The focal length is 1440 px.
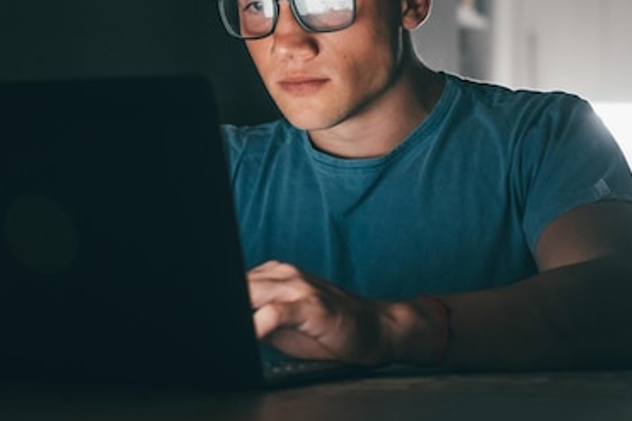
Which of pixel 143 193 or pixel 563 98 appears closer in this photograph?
pixel 143 193

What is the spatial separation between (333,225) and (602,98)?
10.9 ft

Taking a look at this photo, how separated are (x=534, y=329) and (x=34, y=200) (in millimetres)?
373

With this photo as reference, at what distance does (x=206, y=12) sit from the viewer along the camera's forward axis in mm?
2909

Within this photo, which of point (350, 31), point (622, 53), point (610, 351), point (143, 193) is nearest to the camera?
point (143, 193)

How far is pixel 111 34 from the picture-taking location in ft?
9.77

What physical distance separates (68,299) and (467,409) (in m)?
0.28

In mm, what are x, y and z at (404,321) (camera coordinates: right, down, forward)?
(61, 76, 993)

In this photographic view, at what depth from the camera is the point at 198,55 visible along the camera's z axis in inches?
115

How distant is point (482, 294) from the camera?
1076 millimetres

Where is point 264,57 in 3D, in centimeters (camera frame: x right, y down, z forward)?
(-5, -16, 147)

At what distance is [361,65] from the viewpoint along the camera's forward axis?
1.53m

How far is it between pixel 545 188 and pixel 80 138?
2.21 feet

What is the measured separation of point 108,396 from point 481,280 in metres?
0.70

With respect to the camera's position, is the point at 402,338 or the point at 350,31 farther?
the point at 350,31

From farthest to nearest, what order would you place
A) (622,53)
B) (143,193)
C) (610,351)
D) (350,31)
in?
(622,53) → (350,31) → (610,351) → (143,193)

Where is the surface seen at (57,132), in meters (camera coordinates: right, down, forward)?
(-0.16, -0.05, 0.88)

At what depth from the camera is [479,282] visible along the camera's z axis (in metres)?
1.51

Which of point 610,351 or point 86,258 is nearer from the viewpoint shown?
point 86,258

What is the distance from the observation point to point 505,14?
15.8 feet

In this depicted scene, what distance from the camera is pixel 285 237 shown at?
1578 millimetres

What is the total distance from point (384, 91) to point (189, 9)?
1.43 meters

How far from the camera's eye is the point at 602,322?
3.55ft
